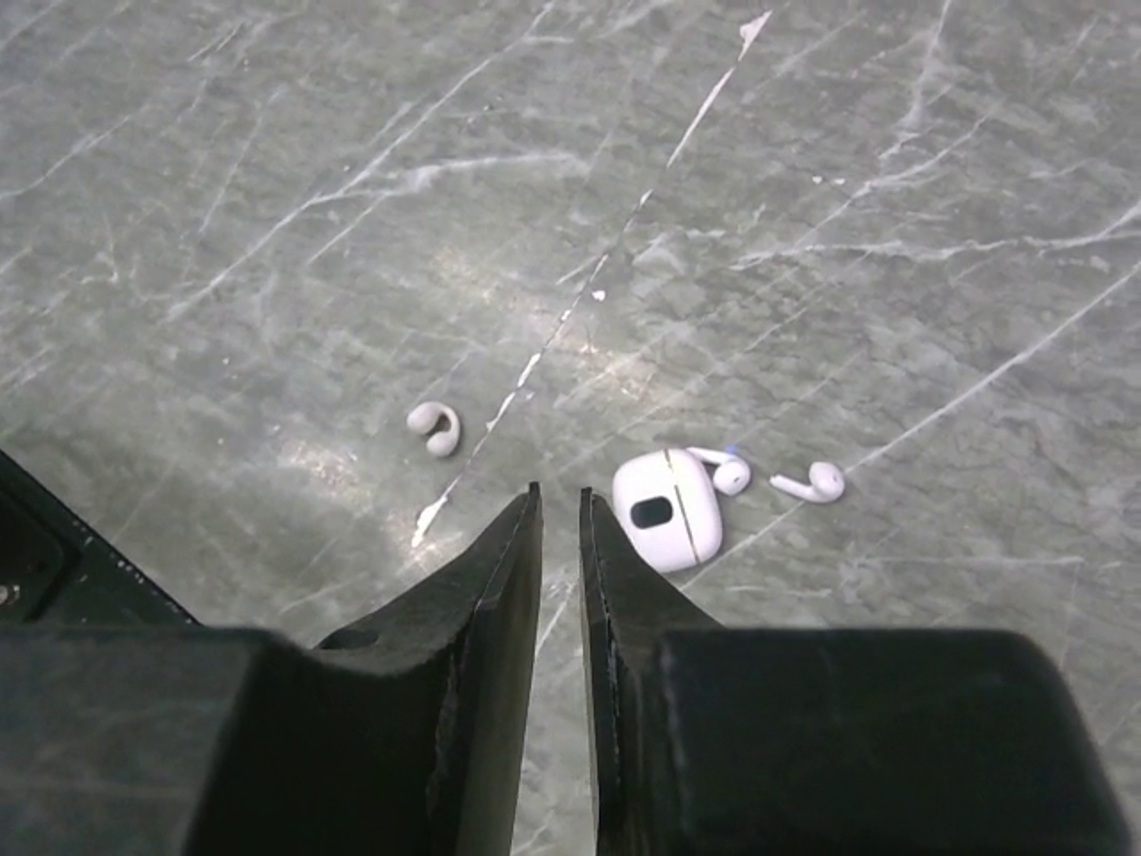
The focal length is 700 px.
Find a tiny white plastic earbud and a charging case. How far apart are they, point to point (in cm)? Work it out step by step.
Tiny white plastic earbud: at (731, 477), depth ≈ 31.9 cm
Charging case: at (667, 512), depth ≈ 30.9 cm
Offset across the image ≈ 3.4 cm
Depth offset = 31.9 − 30.9 = 1.0 cm
Distance = √(offset across the image² + depth offset²) = √(3.4² + 1.0²) = 3.5 cm
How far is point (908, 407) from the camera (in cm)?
32.1
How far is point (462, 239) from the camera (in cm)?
37.2
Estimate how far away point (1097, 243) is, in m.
0.319
